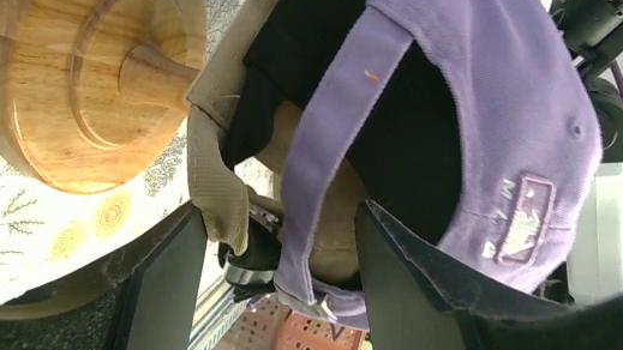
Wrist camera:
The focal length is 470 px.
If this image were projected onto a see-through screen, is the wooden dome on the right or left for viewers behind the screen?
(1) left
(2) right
2
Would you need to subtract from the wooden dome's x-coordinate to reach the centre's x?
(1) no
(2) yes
1
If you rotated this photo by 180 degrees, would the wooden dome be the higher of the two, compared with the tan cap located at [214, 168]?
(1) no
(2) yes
1
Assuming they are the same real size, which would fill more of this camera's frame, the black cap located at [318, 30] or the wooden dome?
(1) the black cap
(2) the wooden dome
1
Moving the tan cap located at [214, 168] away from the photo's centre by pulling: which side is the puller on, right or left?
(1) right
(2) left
2
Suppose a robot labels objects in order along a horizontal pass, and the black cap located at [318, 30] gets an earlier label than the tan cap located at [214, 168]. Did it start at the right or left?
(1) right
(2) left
1
